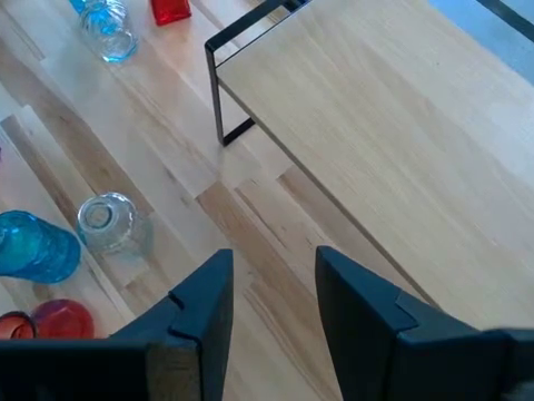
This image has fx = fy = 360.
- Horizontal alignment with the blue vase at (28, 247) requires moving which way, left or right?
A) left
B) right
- A
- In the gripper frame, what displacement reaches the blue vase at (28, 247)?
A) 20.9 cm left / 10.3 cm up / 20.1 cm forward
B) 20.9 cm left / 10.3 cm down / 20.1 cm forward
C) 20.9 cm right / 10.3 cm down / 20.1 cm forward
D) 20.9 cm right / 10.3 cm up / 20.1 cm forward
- B
